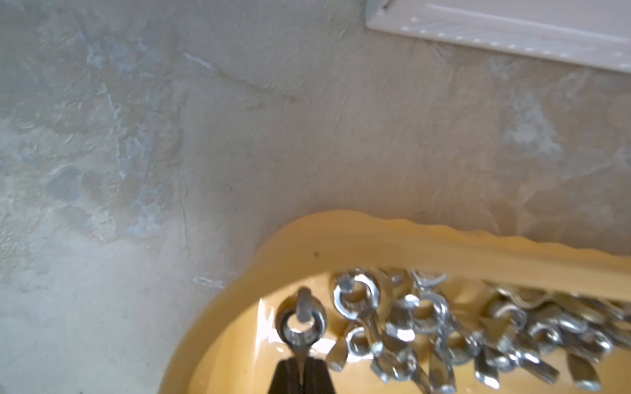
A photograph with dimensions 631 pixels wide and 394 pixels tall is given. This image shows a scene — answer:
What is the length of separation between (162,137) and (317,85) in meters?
0.062

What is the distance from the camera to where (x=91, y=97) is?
4.45 inches

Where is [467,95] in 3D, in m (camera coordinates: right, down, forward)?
(0.058, -0.036, 0.120)

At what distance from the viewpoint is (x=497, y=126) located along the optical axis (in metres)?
0.123

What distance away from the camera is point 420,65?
0.117 meters

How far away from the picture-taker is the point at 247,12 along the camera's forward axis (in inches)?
4.34

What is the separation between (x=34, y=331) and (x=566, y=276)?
0.633ft

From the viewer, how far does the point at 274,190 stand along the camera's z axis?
0.124 metres

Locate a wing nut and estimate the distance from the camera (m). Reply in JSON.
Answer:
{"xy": [301, 327], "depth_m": 0.125}

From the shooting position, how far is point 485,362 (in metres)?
0.128

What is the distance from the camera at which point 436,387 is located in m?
0.124

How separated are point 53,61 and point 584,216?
21.7 cm

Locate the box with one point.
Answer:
(353,239)

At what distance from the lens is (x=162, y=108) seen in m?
0.115

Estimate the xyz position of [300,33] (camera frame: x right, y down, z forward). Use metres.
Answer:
(-0.006, -0.056, 0.113)

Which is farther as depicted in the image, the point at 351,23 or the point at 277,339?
the point at 277,339

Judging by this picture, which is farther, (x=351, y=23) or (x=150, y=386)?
(x=150, y=386)

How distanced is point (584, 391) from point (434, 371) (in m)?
0.081
